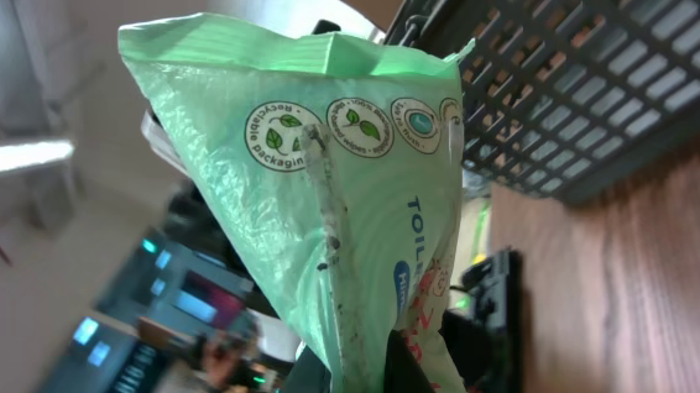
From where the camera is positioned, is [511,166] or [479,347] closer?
[479,347]

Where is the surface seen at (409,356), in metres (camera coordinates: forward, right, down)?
(0.076, 0.012, 0.031)

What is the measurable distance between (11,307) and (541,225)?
189.98 inches

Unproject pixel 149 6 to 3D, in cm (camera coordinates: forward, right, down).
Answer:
(312.6, -154.6, -146.3)

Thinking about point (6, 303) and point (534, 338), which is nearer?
point (534, 338)

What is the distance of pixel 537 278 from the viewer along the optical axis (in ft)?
1.50

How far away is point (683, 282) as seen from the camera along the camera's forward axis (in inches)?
12.07

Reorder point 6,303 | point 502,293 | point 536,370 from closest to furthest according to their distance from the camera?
point 536,370 → point 502,293 → point 6,303

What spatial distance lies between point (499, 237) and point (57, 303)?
470.2 centimetres

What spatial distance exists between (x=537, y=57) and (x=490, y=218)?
0.34m

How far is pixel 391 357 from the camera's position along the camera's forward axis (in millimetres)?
76

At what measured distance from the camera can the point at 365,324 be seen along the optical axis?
0.264ft

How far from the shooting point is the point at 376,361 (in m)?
0.08

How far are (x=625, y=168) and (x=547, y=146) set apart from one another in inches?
3.14

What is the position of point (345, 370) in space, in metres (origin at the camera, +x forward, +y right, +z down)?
(0.076, -0.001, 0.033)

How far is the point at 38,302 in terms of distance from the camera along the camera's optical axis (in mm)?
3908

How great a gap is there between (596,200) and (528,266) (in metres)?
0.11

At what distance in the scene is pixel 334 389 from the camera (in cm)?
7.5

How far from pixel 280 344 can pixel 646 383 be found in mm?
423

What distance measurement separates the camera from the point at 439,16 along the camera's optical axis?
0.31 metres

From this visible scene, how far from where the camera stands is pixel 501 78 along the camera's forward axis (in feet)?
1.14

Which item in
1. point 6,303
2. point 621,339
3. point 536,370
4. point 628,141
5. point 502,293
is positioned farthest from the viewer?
point 6,303

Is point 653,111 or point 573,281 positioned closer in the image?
point 653,111
